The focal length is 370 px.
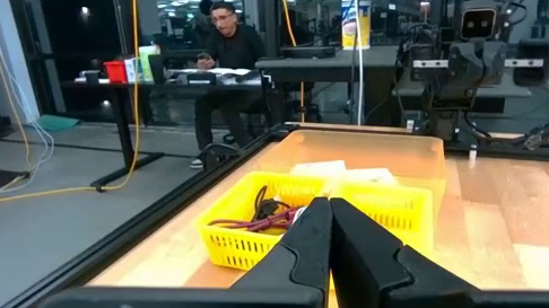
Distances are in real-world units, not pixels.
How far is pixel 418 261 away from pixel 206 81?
2.14 metres

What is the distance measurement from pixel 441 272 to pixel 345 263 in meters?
0.03

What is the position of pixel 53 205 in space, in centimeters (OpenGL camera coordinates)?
(-140.5, -33.2, -240.7)

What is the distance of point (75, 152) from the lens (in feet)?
11.15

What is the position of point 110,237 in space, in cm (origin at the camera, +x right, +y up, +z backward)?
(-18.5, -9.5, -42.4)

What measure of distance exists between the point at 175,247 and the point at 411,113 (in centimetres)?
76.5

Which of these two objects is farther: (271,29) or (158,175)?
(158,175)

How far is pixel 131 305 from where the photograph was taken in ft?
0.12

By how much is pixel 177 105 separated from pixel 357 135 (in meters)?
3.56

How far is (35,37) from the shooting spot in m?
4.04

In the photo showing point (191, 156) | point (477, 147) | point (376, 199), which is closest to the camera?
point (376, 199)

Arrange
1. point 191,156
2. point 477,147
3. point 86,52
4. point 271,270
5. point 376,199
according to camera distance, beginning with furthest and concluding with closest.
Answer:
point 86,52
point 191,156
point 477,147
point 376,199
point 271,270

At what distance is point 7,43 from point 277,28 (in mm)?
4018

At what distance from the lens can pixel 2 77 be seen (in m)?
3.94

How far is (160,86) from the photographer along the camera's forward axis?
2221mm

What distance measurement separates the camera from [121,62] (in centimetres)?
229.0

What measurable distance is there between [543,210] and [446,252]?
0.18 meters

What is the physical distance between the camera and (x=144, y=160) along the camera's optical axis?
3088 millimetres

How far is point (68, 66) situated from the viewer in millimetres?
4027

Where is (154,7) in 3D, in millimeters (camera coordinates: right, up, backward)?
(-1154, 1416, -3572)

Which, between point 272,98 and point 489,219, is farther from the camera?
point 272,98

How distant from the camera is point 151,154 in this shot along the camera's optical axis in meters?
3.23
